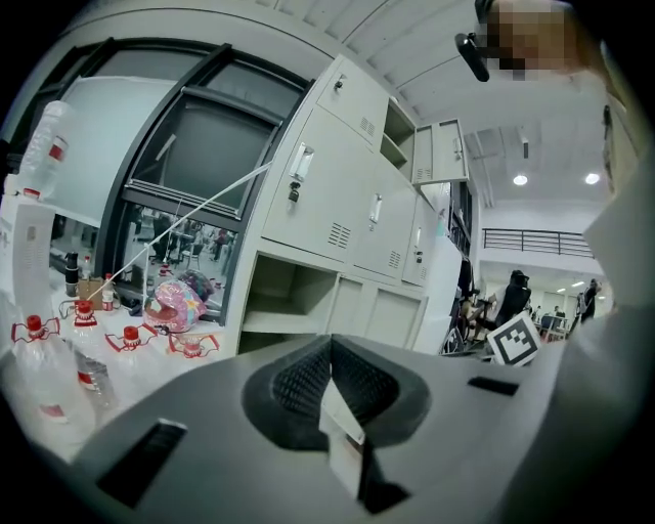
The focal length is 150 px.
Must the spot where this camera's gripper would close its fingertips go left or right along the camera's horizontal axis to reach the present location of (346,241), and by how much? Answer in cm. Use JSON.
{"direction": "right", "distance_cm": 4.4}

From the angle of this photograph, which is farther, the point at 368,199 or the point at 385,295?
the point at 368,199

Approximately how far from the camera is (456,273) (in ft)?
3.341

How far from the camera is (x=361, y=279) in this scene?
1.298 feet

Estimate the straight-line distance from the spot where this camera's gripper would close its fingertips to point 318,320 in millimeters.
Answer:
466

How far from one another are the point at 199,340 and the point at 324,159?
81.0cm

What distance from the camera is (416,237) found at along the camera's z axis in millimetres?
674

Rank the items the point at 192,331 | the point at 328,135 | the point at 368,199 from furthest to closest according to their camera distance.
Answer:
the point at 192,331, the point at 368,199, the point at 328,135

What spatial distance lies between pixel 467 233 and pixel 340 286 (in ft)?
17.580

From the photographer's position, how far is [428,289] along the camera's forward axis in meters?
0.794

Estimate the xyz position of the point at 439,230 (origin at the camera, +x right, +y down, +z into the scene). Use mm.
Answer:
(689, -189, 839)

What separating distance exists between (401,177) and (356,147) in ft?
0.870

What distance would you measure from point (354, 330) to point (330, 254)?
0.715 feet

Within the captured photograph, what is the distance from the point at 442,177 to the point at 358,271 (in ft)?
1.837

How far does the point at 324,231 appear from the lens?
1.375 ft

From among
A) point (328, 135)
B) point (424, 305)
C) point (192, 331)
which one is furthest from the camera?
point (192, 331)

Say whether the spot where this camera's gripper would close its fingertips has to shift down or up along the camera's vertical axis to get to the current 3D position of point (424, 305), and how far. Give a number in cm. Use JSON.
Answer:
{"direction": "down", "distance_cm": 3.5}

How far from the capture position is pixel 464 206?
145.35 inches

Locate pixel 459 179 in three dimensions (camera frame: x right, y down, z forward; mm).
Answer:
(536, -337, 484)

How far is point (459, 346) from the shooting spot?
2.945 feet

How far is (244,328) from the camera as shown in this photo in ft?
1.218

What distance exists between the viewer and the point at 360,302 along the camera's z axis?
391mm

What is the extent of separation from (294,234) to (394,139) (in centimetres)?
95.1

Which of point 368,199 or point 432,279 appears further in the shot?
point 432,279

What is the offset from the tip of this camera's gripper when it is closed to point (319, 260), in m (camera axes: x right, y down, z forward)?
(-0.033, -0.055, 0.310)

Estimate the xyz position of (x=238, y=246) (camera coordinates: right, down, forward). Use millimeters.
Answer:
(-581, -96, 914)

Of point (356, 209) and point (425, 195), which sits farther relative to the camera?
point (425, 195)
